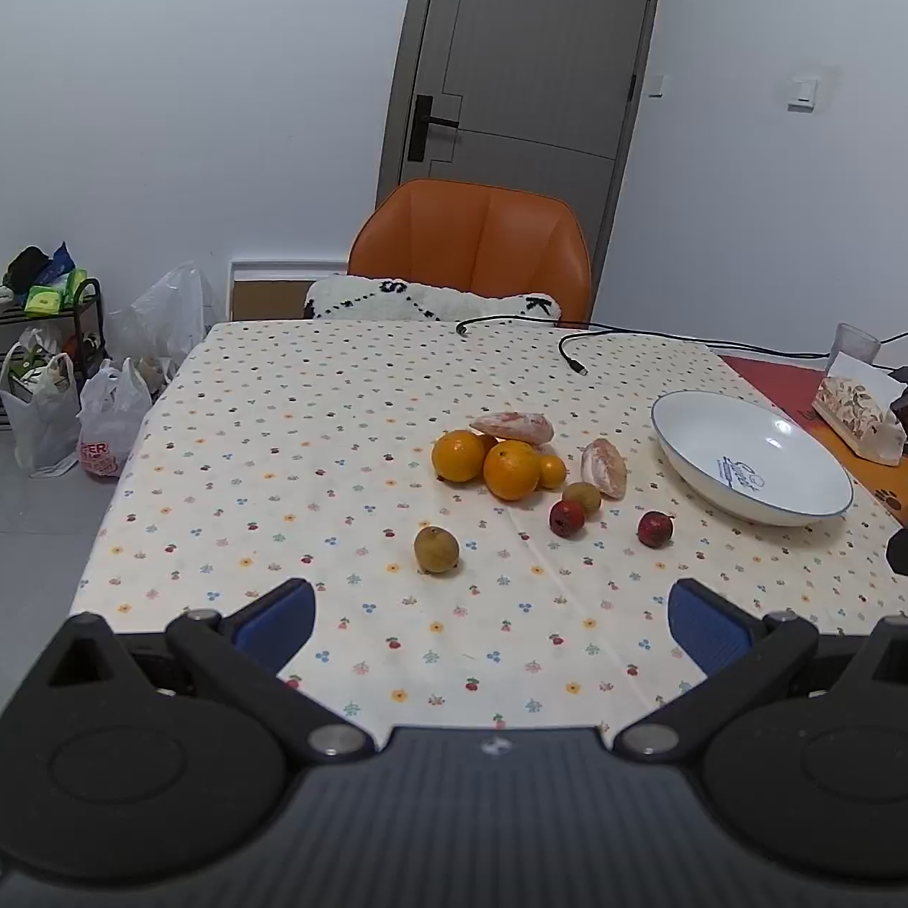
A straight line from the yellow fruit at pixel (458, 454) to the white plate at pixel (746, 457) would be 0.299 meters long.
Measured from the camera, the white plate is 0.492 meters away.
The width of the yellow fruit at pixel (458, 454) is 0.038 meters.
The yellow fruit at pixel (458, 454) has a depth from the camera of 0.374 meters.
